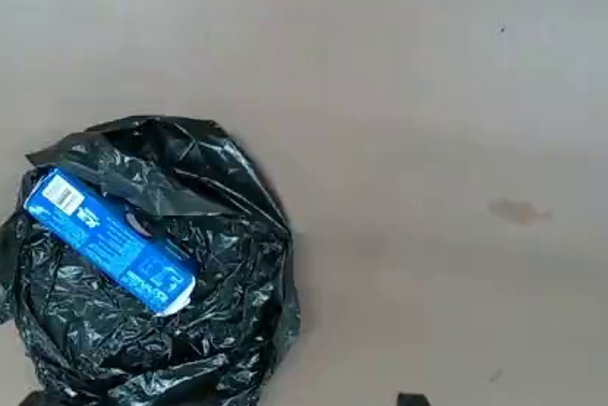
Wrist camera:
Input: I'd like to know the width of the blue packet.
Output: Approx. 2.4 inches
Input: The blue packet length?
Output: Approx. 7.4 inches
Input: Compute the depth of the black bag in camera coordinates.
Output: Approx. 25.1 inches
Input: Tell me how far into the scene the blue packet sits, measured from the camera.
Output: Approx. 22.0 inches
